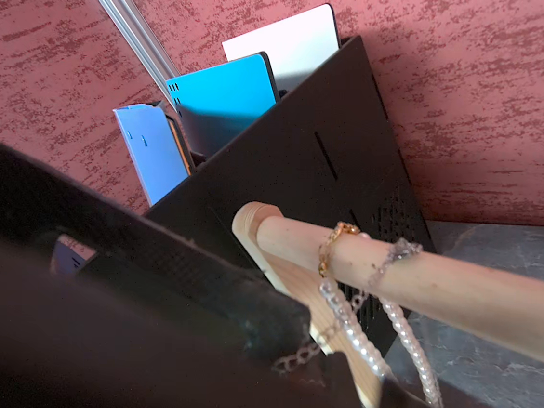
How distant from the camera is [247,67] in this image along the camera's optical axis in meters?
0.24

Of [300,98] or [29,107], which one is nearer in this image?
[300,98]

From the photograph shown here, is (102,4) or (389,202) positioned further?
(102,4)

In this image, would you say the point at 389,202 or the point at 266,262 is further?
the point at 389,202

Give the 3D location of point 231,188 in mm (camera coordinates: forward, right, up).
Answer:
(208, -23, 10)

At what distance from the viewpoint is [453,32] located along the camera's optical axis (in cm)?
27.9

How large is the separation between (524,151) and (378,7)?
0.21m

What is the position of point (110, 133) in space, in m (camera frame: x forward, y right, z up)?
(0.584, -0.260, 0.112)

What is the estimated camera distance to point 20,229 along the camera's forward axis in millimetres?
77

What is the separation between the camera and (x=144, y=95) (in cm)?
61.2

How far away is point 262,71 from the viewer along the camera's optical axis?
0.23m

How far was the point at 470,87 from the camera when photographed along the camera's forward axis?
0.30 metres

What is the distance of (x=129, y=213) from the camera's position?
0.08 meters

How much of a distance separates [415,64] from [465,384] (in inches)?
11.75

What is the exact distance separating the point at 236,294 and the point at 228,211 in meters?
0.13

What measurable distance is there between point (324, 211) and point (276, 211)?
0.10m

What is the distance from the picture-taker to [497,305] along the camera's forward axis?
0.08m

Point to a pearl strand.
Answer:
[352, 336]
